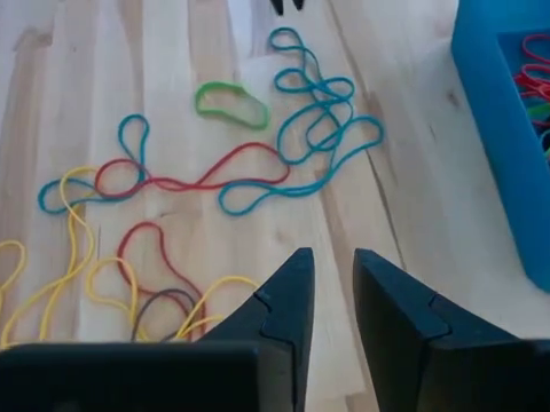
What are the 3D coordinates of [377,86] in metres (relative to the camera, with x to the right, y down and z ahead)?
(0.088, -0.103, 0.314)

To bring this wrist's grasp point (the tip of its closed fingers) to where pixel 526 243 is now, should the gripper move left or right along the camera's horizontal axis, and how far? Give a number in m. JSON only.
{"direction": "right", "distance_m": 0.144}

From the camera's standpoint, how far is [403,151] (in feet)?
0.933

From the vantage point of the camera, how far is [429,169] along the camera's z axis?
27.5 centimetres

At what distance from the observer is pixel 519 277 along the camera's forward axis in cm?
23.5

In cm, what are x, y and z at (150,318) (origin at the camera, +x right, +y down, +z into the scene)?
(-8.2, 7.5, 25.4)

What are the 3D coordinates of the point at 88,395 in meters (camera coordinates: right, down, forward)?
(-0.017, 0.018, 0.036)

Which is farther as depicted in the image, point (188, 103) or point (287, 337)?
point (188, 103)

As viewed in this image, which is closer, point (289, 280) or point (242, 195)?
point (289, 280)

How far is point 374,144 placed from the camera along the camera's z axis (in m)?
0.290

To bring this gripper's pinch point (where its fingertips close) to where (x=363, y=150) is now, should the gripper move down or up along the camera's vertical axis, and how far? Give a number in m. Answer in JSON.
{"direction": "up", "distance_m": 0.062}

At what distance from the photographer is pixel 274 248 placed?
0.264 m

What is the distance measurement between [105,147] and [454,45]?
1.010 ft

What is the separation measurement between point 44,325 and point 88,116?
0.572ft

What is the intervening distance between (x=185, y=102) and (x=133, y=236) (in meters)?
0.124

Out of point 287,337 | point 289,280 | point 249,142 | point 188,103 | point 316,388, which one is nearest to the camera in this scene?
point 287,337

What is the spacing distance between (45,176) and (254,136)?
0.171 m

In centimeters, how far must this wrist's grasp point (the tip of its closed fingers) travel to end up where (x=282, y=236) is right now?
16.0

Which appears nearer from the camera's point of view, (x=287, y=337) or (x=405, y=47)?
(x=287, y=337)

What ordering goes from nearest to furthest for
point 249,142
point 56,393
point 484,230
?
1. point 56,393
2. point 484,230
3. point 249,142

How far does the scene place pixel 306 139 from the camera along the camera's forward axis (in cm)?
29.9

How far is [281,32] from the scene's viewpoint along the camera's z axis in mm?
353

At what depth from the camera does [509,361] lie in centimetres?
3.9

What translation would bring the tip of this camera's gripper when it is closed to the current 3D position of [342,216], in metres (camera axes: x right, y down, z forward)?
(0.030, -0.010, 0.160)

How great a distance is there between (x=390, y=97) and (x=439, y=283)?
6.23 inches

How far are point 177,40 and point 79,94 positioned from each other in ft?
0.332

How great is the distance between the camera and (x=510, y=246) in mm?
244
